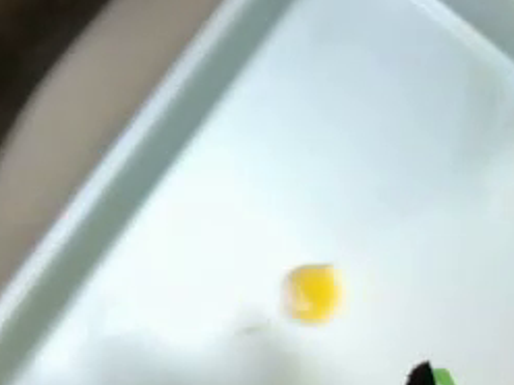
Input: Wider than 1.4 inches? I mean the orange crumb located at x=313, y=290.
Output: no
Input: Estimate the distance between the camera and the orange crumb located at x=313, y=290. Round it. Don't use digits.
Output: ten inches
